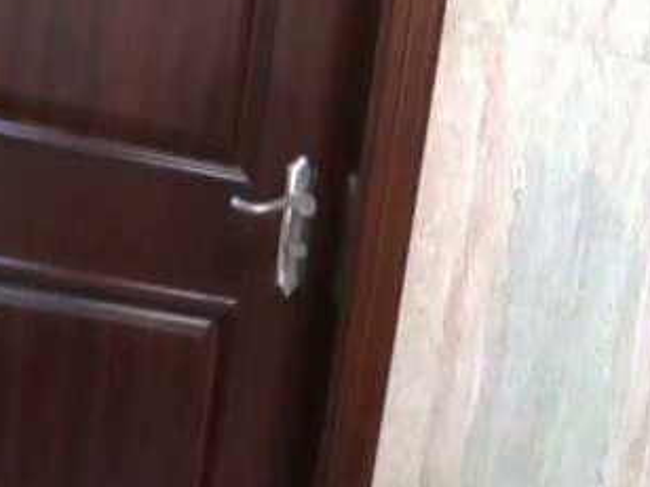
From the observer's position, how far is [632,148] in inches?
42.80

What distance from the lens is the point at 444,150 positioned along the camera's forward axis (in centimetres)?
100.1

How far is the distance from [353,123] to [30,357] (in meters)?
0.532

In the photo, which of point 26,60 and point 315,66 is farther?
point 315,66

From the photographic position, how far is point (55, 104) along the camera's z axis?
93.7cm

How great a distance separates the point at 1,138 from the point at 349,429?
57.4 cm

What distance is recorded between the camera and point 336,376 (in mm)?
979

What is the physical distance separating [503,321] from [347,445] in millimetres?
266

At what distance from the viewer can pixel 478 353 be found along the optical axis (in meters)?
1.045

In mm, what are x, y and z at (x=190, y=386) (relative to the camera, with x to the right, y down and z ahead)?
(-203, 163, 1029)

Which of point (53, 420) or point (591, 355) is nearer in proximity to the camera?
point (53, 420)

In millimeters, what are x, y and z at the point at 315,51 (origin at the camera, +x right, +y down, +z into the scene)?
(-18, -210, 1039)

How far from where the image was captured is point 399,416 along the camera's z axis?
1.018 meters

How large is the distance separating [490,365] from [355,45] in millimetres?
397

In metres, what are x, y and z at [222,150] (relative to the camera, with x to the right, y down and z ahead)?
(-0.151, -0.102, 1.012)

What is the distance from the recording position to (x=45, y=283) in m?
0.953

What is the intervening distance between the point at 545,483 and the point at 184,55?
2.347ft

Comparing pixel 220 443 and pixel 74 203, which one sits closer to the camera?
pixel 74 203

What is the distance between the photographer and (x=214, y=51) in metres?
0.997

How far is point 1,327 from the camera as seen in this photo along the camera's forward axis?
0.939m

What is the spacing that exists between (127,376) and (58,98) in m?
0.321
